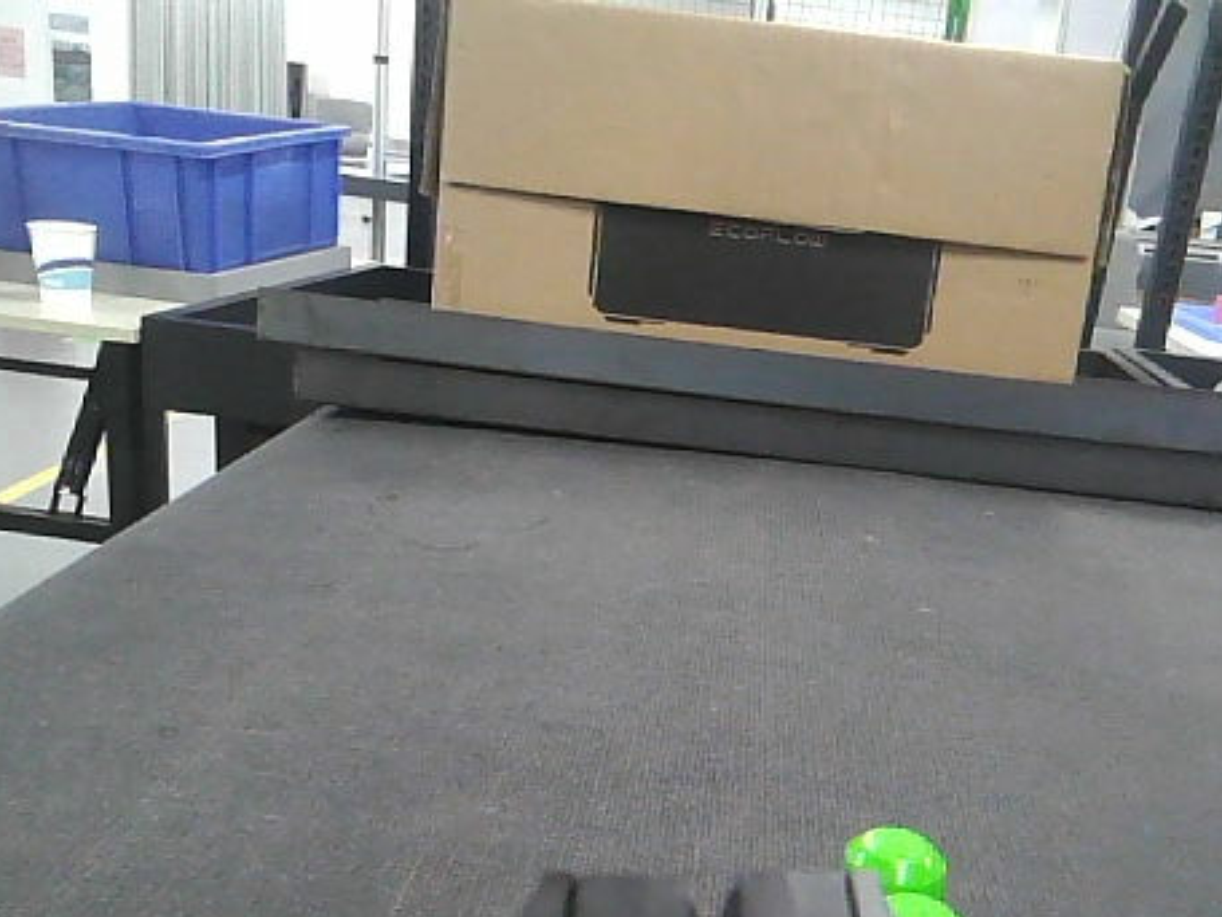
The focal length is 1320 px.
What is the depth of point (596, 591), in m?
0.661
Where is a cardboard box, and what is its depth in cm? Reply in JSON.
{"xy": [759, 186], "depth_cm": 90.1}
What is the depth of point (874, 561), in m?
0.746
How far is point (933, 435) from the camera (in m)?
0.928
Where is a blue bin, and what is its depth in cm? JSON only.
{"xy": [188, 189], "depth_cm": 144.4}
